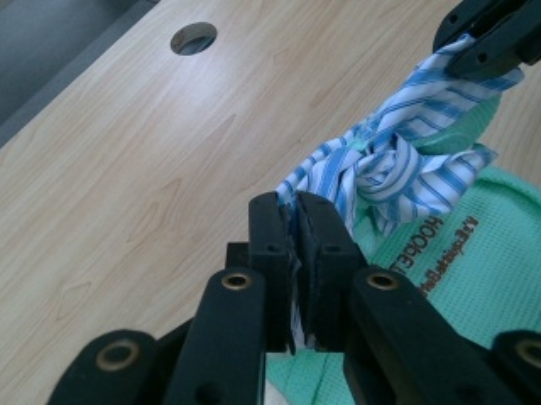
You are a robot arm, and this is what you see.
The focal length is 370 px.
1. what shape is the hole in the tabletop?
round
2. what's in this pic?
A black gripper is holding a knotted striped cloth over a wooden table, with a green textured fabric next to it.
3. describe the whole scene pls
A wrist or gripper camera looks down at a light wood-grain table, with black gripper jaws pinching a twisted, knotted blue-and-white striped cloth. Another black gripper-like part is at the cloth's other end in the top right. A mint green textured fabric with dark printed lettering lies underneath on the right, and a dark grey area shows past the table edge at top left.
4. Checking: how far is the surface at (279, 292) from the surface at (0, 270)?
roughly 28.1 cm
5. How far back from the lens is the blue-and-white striped cloth at (386, 161)?
roughly 11.4 cm
